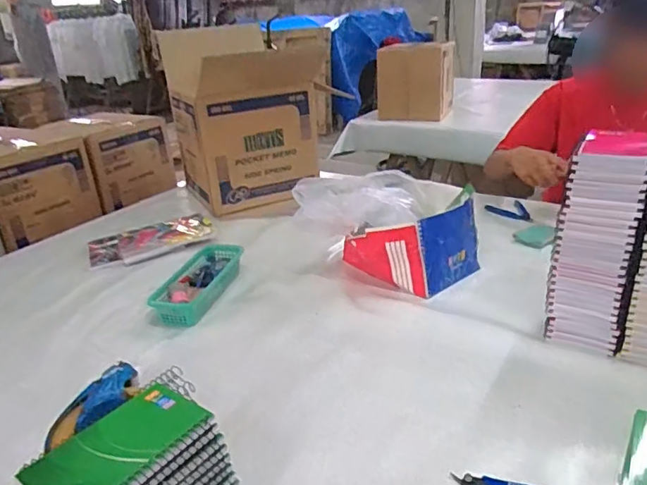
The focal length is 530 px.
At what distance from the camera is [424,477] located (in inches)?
21.75

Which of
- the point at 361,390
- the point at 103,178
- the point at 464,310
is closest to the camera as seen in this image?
the point at 361,390

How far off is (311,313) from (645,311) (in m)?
0.459

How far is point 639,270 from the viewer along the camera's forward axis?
653 mm

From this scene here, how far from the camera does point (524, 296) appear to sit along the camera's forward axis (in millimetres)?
841

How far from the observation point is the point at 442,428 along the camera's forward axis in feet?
1.993

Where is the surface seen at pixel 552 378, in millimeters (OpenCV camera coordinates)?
(296, 175, 677)

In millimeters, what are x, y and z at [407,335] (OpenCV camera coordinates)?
(124, 138, 776)

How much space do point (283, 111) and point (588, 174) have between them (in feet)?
2.357

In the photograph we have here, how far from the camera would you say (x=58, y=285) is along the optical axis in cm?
94.9

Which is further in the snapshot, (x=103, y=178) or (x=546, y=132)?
(x=103, y=178)

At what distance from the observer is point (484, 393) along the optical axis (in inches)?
25.93

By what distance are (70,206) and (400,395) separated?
99.2cm

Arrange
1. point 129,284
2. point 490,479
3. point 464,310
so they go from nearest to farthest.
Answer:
point 490,479 < point 464,310 < point 129,284

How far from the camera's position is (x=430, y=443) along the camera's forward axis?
0.591 meters

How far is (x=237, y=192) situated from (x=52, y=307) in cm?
47.0

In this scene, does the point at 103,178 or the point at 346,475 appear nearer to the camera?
the point at 346,475

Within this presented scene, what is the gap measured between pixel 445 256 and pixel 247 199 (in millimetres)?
536

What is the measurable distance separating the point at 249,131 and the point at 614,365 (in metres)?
0.840

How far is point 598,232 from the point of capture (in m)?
0.660

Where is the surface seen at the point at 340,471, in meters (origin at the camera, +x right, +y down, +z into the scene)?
(0.018, 0.247, 0.565)

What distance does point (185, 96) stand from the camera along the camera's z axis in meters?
1.192
